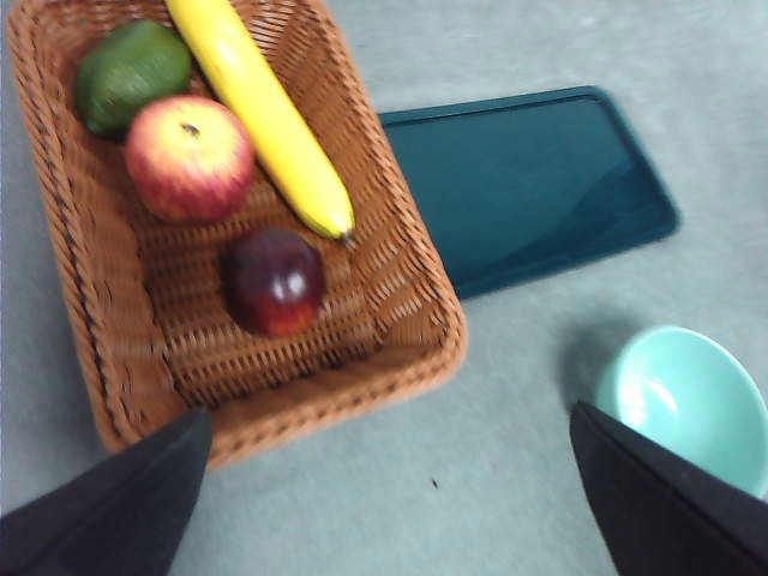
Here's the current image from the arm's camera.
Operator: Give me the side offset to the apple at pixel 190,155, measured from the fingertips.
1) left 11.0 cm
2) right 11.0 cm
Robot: 1)
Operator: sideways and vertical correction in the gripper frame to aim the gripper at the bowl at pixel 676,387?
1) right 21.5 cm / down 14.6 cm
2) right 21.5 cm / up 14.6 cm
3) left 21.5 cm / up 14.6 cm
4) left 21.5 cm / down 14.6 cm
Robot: 1)
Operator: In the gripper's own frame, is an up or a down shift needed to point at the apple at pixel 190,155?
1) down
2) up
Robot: 2)
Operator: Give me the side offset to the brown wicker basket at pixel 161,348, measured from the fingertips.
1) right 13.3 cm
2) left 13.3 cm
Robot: 2)
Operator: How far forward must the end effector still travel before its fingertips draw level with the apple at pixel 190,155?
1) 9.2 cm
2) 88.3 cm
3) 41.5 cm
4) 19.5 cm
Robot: 4)
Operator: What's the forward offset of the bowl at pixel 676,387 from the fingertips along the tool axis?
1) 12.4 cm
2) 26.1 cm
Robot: 2)
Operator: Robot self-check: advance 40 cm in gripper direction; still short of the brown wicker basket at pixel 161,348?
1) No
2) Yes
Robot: 1)
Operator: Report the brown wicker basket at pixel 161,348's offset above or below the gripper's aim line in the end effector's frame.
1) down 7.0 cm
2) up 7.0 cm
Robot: 1)
